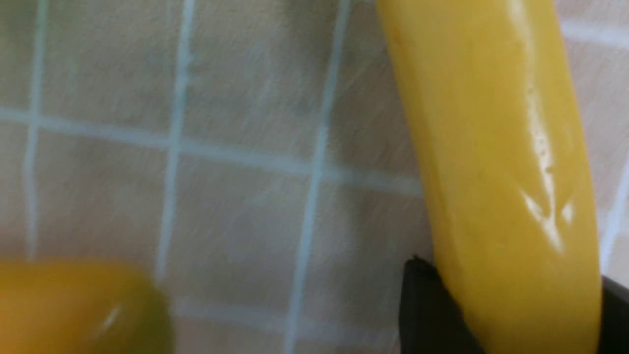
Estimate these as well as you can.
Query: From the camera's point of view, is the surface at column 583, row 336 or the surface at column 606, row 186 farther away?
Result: The surface at column 606, row 186.
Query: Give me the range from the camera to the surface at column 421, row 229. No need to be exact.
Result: 5 in.
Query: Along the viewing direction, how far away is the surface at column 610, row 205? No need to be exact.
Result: 5 in.
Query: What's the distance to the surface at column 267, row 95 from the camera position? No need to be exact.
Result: 5 in.
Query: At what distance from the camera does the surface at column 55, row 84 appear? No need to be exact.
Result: 5 in.
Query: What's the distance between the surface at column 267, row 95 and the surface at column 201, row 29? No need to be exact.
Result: 1 in.
